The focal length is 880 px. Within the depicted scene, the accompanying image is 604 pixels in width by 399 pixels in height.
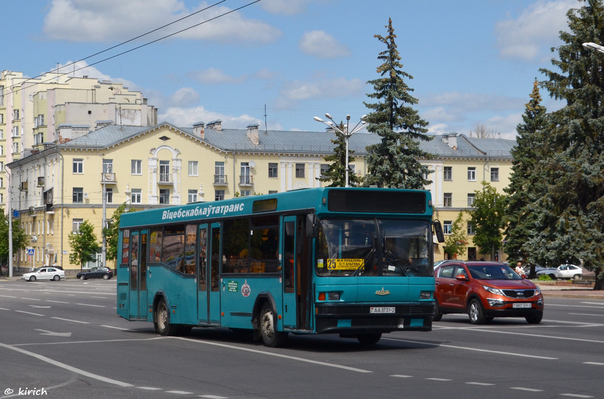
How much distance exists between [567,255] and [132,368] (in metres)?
33.4

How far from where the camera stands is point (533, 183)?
62.6 metres

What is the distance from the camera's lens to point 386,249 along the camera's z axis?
1445cm

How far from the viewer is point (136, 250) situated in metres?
20.5

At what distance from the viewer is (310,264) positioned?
1412 centimetres

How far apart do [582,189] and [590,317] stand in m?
20.9

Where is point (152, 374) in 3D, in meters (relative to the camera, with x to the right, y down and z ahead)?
(-2.02, 2.36, 11.86)

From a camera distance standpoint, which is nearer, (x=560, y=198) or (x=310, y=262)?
(x=310, y=262)

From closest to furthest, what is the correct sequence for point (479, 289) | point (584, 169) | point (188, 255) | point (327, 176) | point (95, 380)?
point (95, 380)
point (188, 255)
point (479, 289)
point (584, 169)
point (327, 176)

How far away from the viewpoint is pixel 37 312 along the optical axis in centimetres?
2878

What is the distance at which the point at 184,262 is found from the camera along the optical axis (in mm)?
18156

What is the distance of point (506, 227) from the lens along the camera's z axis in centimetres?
6875

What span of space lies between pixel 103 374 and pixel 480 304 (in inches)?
464

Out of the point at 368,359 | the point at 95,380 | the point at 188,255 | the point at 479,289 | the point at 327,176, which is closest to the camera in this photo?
the point at 95,380

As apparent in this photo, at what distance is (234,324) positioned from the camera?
16359 millimetres

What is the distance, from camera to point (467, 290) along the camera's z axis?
21.9m

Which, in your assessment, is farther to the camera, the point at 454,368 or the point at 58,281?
the point at 58,281

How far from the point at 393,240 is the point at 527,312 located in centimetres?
792

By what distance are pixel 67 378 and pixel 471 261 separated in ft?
44.9

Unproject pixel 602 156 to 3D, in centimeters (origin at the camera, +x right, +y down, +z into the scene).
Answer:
(1442, -207, 4222)

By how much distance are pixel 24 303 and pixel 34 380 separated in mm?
25546

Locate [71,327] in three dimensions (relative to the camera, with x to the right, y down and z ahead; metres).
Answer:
(-5.65, 3.14, 21.58)

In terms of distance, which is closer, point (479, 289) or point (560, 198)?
point (479, 289)
